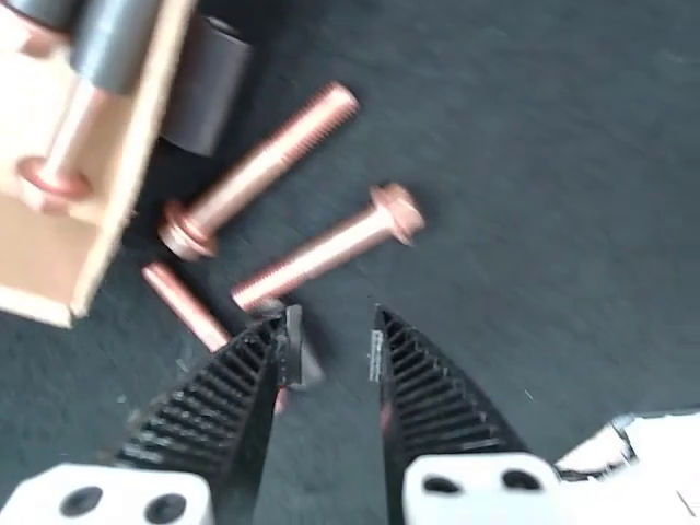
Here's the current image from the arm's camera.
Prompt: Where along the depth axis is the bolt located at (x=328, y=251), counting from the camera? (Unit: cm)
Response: I'd say 16.9 centimeters.

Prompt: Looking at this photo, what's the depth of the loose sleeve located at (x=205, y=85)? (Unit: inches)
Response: The depth is 5.5 inches.

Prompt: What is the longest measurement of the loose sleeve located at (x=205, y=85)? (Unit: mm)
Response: Maybe 37 millimeters.

